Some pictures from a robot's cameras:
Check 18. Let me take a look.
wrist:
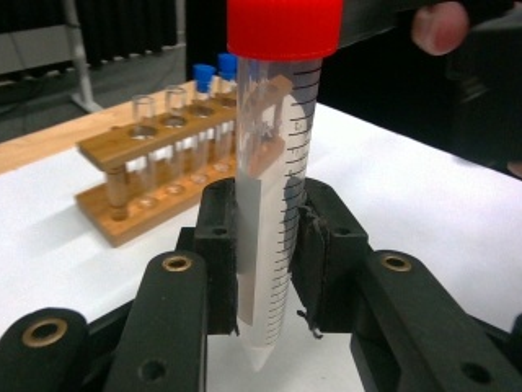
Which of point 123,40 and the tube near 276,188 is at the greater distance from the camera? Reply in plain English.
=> I'd go with point 123,40.
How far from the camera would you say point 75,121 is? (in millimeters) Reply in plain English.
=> Somewhere near 471 millimeters.
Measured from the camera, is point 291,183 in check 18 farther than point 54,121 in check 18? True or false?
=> False
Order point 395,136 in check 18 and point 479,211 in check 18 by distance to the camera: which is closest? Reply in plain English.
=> Closer: point 479,211 in check 18
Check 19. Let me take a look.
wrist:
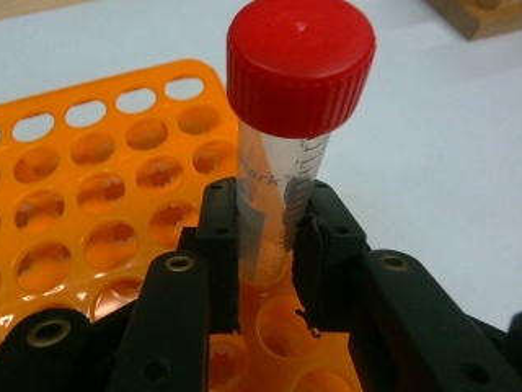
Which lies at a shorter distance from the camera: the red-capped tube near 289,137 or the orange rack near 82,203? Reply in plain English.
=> It looks like the red-capped tube is nearer.
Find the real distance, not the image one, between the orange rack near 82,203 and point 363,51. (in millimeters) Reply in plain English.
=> Somewhere around 118 millimeters.
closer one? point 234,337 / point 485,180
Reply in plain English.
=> Closer: point 234,337
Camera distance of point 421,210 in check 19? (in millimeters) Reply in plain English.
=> Roughly 188 millimeters from the viewpoint.
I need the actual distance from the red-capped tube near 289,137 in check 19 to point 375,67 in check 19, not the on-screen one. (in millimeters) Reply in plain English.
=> Roughly 230 millimeters in a straight line.
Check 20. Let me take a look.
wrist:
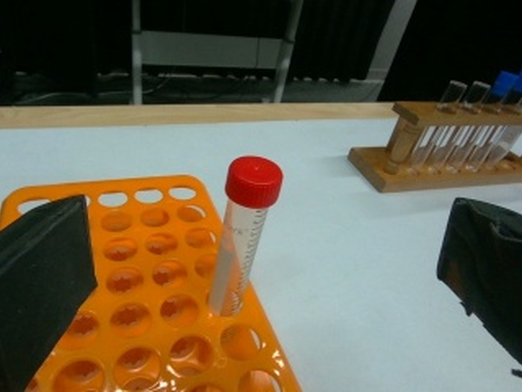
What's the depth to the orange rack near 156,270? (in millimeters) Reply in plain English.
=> 181 millimeters.
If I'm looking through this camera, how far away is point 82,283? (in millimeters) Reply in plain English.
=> It's about 80 millimeters away.
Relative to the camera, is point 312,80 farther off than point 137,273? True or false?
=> True
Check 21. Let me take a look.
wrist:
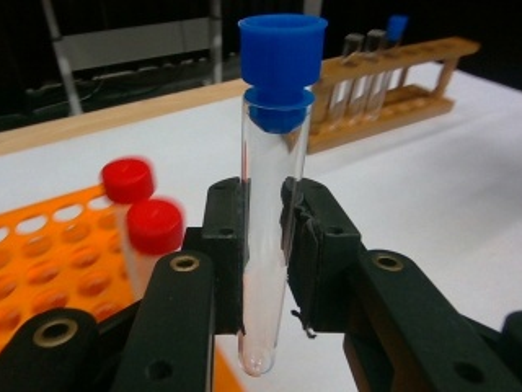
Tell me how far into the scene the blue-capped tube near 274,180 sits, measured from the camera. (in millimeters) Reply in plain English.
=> 72 millimeters or so.
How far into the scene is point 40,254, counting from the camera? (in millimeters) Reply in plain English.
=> Estimated at 195 millimeters.
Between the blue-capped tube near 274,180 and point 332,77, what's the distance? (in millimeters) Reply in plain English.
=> Approximately 294 millimeters.
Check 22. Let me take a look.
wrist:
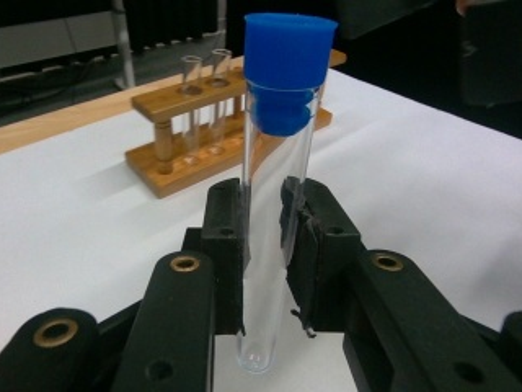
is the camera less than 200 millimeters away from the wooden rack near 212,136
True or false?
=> False
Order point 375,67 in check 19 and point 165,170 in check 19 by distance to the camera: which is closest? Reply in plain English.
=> It's point 165,170 in check 19.
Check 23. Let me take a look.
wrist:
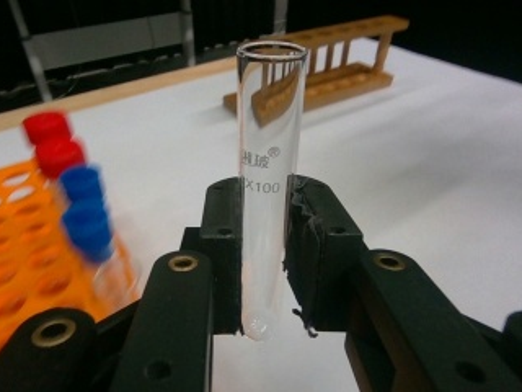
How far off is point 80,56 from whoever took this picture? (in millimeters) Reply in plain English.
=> Somewhere near 1591 millimeters.
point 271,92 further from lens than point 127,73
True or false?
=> False
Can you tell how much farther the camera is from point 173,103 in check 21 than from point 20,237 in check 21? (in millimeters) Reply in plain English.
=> 309 millimeters behind.
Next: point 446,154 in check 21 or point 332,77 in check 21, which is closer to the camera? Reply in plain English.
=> Point 332,77 in check 21 is nearer the lens.
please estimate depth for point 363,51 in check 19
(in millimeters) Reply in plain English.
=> Around 41 millimeters.
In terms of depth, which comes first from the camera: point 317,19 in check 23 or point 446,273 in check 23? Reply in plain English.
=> That's point 446,273 in check 23.
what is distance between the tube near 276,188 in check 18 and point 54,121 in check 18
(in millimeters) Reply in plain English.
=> It comes to 1864 millimeters.
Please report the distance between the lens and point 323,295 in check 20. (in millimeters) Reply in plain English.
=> Roughly 254 millimeters.
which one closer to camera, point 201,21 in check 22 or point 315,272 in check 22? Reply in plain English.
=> Pretty sure it's point 315,272 in check 22.
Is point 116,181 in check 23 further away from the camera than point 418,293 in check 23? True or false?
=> True
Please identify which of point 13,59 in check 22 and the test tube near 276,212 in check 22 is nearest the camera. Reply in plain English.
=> The test tube near 276,212 in check 22 is nearer.
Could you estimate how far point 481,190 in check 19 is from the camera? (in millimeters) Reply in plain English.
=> Roughly 196 millimeters from the viewpoint.
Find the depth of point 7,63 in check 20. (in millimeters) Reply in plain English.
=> 1605 millimeters from the camera.
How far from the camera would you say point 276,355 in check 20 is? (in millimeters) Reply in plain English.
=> Maybe 157 millimeters.
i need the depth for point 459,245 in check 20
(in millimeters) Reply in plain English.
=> Somewhere near 84 millimeters.
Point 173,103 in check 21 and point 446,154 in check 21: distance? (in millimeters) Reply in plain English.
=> My estimate is 359 millimeters.
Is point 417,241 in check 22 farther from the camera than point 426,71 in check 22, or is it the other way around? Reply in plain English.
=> That would be point 426,71 in check 22.
